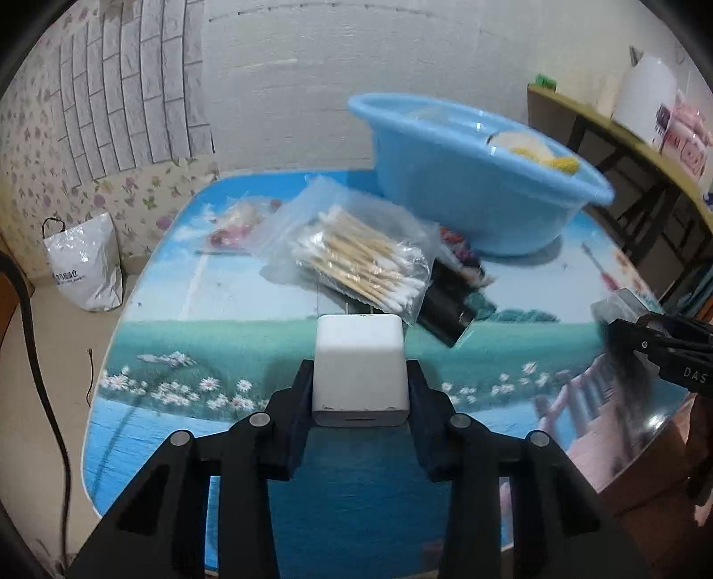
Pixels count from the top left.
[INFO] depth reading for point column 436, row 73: 0.51 m
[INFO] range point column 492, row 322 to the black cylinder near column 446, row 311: 0.05 m
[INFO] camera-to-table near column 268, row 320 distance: 0.15 m
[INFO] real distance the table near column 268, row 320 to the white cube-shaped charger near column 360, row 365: 0.07 m
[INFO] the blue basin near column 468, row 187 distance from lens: 0.15 m
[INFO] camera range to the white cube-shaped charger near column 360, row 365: 0.11 m
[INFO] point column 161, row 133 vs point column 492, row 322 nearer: point column 492, row 322
